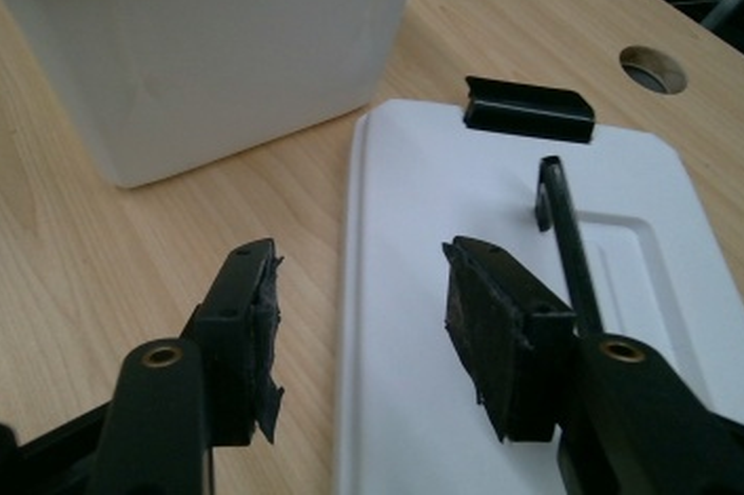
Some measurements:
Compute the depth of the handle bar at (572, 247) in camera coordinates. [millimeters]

That's 187mm.

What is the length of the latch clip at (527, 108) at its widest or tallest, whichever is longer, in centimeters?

6.7cm.

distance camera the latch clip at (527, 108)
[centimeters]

About 23.3cm.

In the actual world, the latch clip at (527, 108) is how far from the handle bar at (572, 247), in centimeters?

Approximately 8.5cm.

